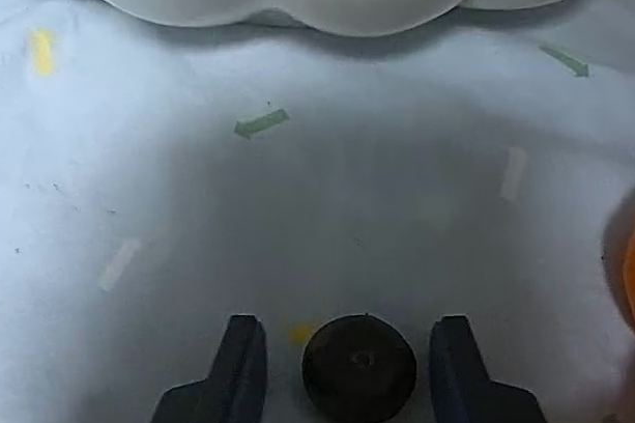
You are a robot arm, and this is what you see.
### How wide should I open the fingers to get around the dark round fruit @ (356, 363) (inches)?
0.8

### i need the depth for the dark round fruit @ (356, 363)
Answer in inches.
4.5

